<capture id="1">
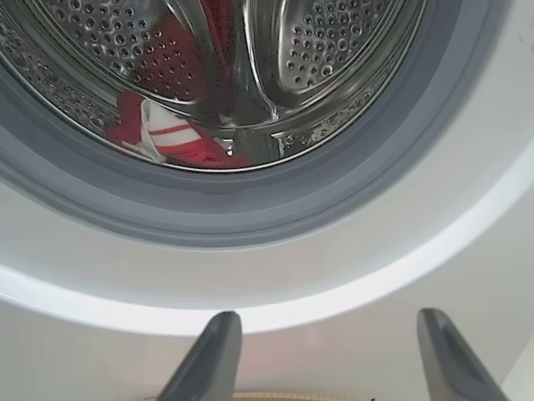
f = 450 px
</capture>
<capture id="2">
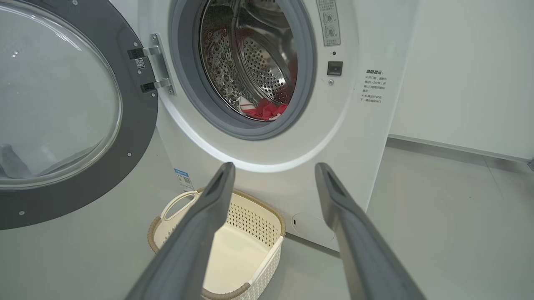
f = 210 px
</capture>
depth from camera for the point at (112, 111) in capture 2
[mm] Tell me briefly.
I'd say 382 millimeters.

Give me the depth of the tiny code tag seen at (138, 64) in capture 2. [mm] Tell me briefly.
It's about 405 millimeters away.

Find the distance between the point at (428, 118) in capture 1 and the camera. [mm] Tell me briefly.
Approximately 259 millimeters.

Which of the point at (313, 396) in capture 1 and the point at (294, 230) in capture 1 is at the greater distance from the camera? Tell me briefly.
The point at (313, 396) in capture 1, by depth.

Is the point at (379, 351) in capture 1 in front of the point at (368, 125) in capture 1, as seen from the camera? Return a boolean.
false

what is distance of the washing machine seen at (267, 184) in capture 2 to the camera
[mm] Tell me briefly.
The washing machine seen at (267, 184) in capture 2 sits about 469 millimeters away.

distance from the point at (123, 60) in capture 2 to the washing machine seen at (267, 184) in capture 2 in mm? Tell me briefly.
approx 377 millimeters

